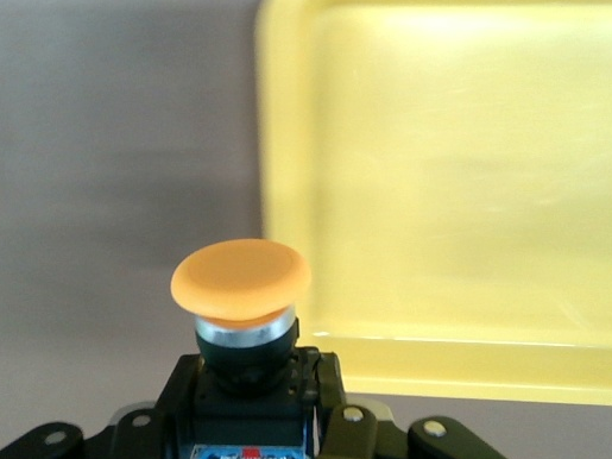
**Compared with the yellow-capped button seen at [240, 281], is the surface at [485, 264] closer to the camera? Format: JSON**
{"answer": false}

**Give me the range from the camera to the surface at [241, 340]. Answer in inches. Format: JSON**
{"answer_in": 4.8}

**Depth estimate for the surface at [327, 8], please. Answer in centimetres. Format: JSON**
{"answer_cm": 23.4}

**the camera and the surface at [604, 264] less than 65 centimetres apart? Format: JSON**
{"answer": true}

